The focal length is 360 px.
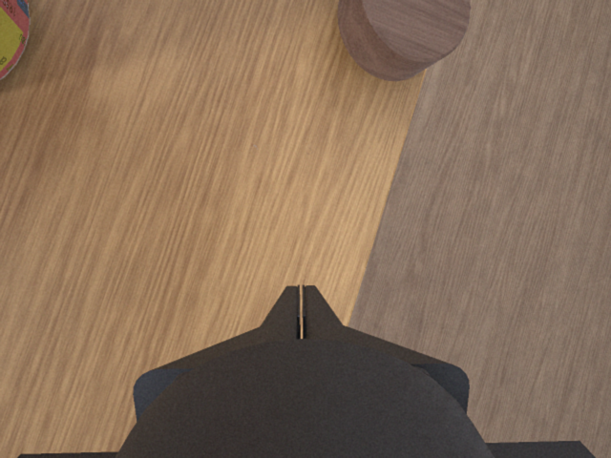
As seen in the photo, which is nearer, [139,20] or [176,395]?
[176,395]

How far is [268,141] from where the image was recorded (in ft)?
0.543

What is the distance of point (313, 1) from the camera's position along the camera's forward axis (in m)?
0.170

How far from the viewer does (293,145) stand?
169mm

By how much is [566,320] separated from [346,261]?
1220 millimetres

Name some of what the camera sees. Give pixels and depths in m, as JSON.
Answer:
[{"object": "cylinder", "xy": [401, 33], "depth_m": 0.155}]

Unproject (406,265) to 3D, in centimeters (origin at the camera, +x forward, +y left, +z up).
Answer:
(90.6, -25.3, -9.3)

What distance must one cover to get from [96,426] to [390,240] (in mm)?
801

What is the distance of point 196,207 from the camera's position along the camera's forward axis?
0.514ft

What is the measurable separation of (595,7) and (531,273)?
826mm

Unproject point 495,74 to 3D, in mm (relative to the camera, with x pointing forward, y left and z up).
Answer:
(973, -515, 417)

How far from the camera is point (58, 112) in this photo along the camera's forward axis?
13.9 cm

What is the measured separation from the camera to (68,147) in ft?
0.462

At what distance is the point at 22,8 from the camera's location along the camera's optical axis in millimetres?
126

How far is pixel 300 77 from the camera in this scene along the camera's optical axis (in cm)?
16.9

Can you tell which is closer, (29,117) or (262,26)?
(29,117)

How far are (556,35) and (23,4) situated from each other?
1.315 m

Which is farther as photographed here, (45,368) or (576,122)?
(576,122)
